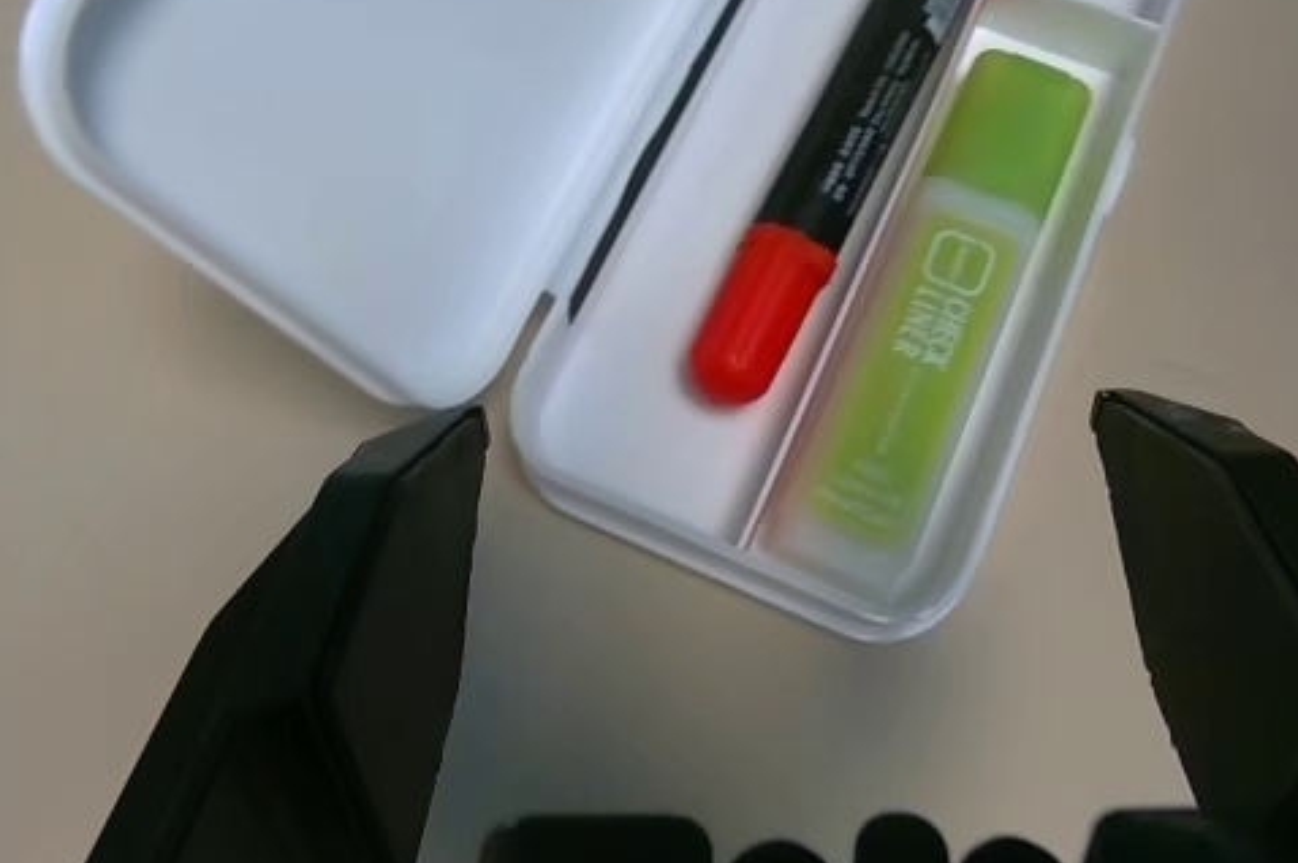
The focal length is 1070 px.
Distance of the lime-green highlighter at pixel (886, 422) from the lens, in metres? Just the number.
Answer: 0.189
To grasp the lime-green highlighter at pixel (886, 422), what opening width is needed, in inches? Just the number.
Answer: 1.0
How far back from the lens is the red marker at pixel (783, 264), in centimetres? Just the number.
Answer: 19.6
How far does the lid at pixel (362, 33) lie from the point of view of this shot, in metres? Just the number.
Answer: 0.158
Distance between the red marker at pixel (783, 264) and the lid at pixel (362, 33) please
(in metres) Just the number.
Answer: 0.081
